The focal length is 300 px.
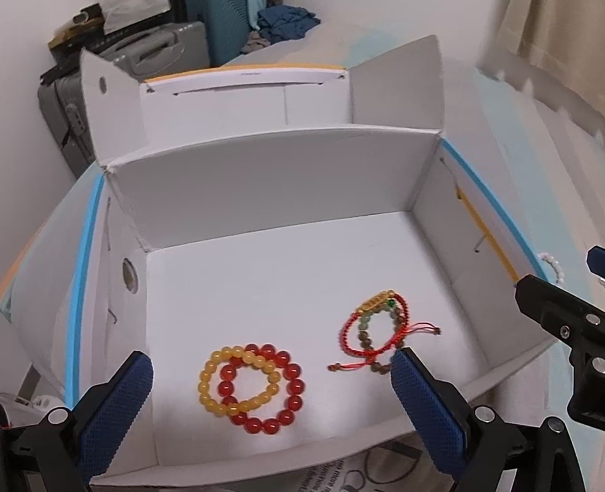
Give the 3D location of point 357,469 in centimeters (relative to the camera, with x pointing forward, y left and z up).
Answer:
(19.8, -5.3, -18.7)

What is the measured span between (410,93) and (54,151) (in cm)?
85.0

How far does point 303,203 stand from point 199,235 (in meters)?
0.12

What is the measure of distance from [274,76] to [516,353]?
1.597 ft

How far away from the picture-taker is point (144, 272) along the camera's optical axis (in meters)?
0.27

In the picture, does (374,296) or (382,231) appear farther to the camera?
(382,231)

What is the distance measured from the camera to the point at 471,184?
0.25m

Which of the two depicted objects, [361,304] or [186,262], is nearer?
[361,304]

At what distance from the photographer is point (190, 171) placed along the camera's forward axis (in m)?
0.24

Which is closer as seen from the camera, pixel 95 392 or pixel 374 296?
pixel 95 392

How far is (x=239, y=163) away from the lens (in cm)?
25.2

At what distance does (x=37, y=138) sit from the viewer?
1.655 feet

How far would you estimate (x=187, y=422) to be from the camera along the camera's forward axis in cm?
19.9

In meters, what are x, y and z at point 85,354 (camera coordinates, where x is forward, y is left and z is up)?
(0.126, 0.121, -0.059)

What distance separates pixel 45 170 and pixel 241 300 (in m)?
0.75

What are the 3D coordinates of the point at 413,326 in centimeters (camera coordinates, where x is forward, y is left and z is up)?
(27.0, -11.0, -7.6)

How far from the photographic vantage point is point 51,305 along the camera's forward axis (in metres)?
0.26

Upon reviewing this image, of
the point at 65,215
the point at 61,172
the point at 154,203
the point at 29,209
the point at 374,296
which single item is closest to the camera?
the point at 154,203

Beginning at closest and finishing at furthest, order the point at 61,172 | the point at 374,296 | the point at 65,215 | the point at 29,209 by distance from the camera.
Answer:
the point at 374,296 → the point at 65,215 → the point at 29,209 → the point at 61,172

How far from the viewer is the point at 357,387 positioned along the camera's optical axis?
232 mm

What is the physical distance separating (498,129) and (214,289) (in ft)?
2.60

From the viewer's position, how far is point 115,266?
20.5 centimetres

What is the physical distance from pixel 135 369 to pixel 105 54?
0.73 meters
